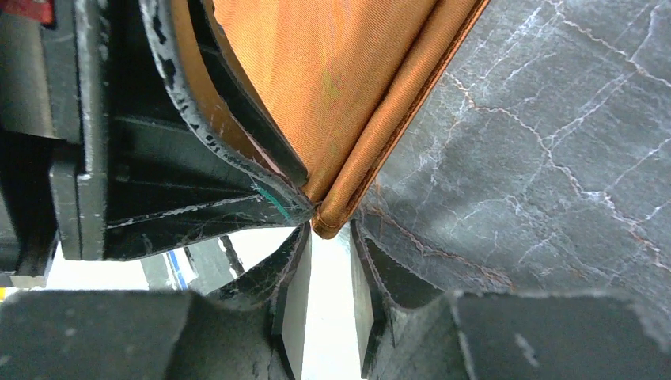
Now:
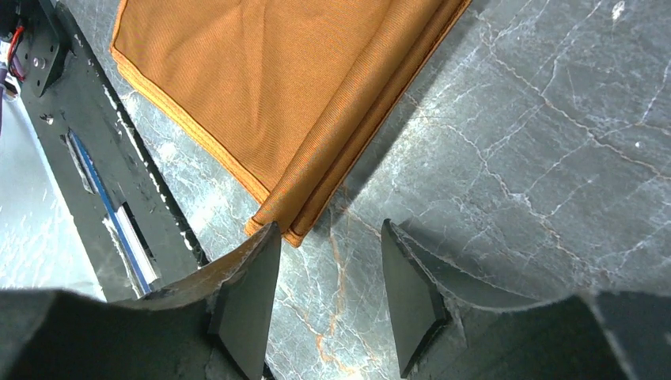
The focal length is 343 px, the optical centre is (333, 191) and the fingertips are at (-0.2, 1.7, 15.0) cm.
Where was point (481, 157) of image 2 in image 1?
[543, 145]
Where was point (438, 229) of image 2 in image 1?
[487, 235]
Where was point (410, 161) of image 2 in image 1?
[452, 154]
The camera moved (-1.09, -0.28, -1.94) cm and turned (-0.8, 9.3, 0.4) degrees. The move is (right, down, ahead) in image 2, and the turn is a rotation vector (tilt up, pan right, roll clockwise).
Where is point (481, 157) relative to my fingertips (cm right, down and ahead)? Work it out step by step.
Match in image 1: (543, 145)
Lens distortion: small
Without the rotation = (543, 145) rotated by (0.8, -9.3, -0.4) degrees = (473, 143)
Parallax in y = 143 - 157 = -14 px
Pixels from centre = 143 - 191 = -48 px
Depth = (focal length * move down - pixels from centre * move ahead) / parallax = (343 * (-0.28) - (-48) * (-1.94)) / (-14) = (-96.04 - 93.12) / (-14) = -189.16 / (-14) = 13.5 cm
Right of the camera = (x - centre x) * depth / focal length = (481 - 333) * 13.5 / 343 = 5.8 cm
Down from the camera = (y - centre y) * depth / focal length = (157 - 191) * 13.5 / 343 = -1.3 cm
Offset = (right, down, depth) - fingertips = (5.8, -1.3, 13.5) - (-0.2, 1.7, 15.0) = (6.0, -3.0, -1.5) cm
Between the fingers? no
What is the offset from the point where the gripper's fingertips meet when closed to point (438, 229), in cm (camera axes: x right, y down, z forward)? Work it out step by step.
Match in image 1: (487, 235)
Lens distortion: small
Without the rotation = (487, 235) rotated by (0.8, -9.3, -0.4) degrees = (424, 227)
Parallax in x = 424 - 438 = -14 px
Pixels from centre = 424 - 333 = 91 px
Depth = (focal length * move right - pixels from centre * move ahead) / parallax = (343 * (-1.09) - 91 * (-1.94)) / (-14) = (-373.87 - (-176.54)) / (-14) = -197.33 / (-14) = 14.1 cm
Right of the camera = (x - centre x) * depth / focal length = (438 - 333) * 14.1 / 343 = 4.3 cm
Down from the camera = (y - centre y) * depth / focal length = (229 - 191) * 14.1 / 343 = 1.6 cm
Offset = (right, down, depth) - fingertips = (4.3, 1.6, 14.1) - (-0.2, 1.7, 15.0) = (4.5, -0.1, -0.9) cm
Between the fingers? maybe
